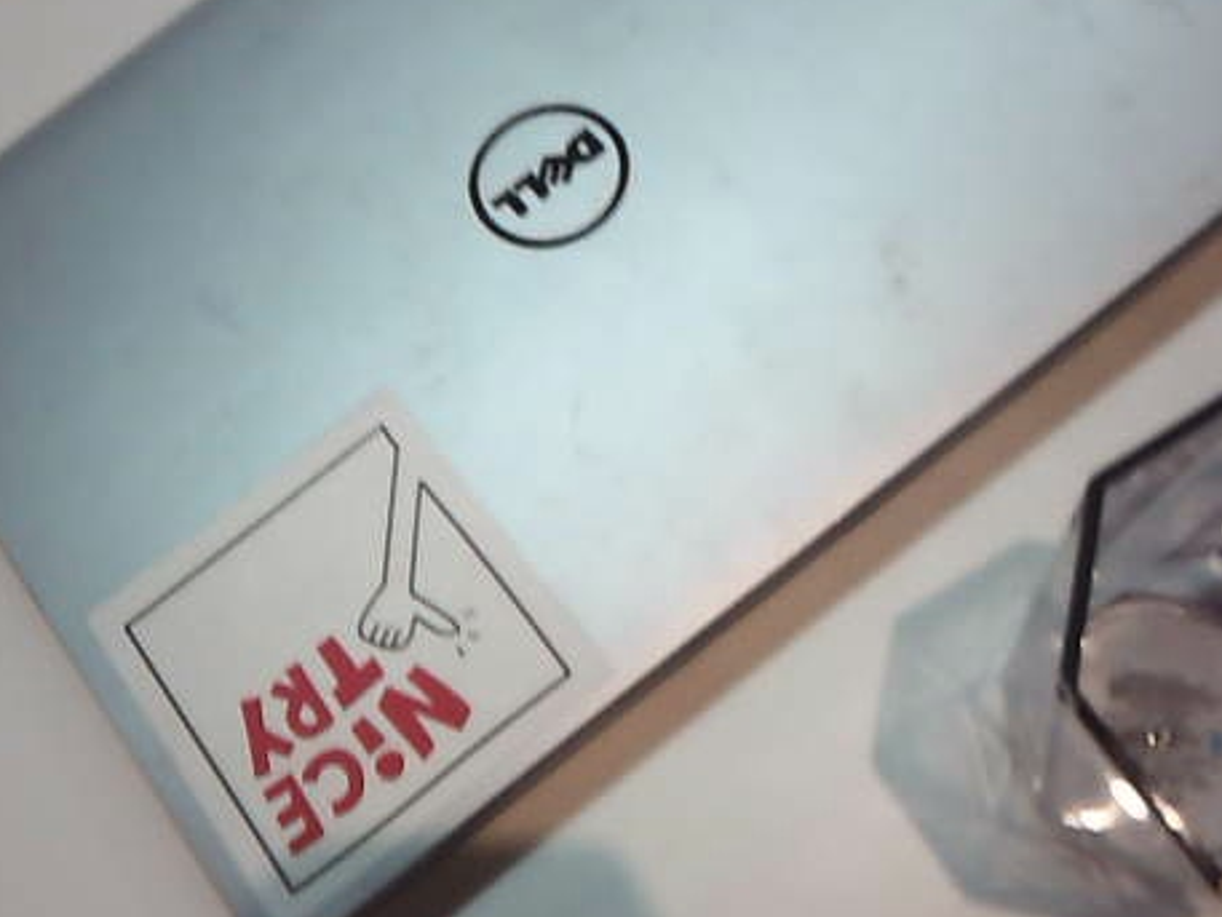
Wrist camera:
A grasp on the round logo requires a jaw opening of about 40 mm.
The estimated width of the white sticker is 88 mm.
